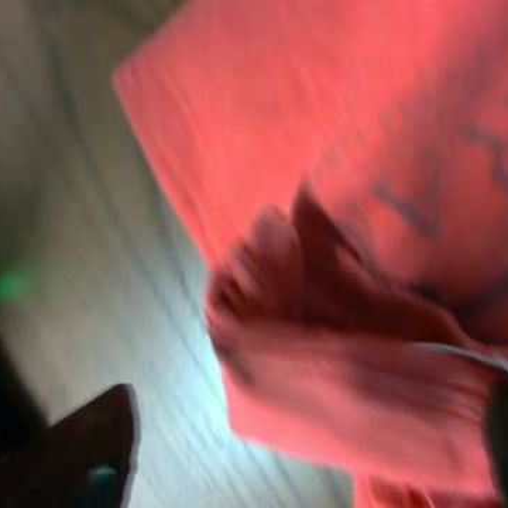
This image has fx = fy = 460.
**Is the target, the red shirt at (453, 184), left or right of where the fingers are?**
Right

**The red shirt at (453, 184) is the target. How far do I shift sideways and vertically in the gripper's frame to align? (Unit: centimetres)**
Right 4.9 centimetres and up 2.7 centimetres

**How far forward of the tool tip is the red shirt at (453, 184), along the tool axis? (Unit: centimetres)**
8.0 centimetres

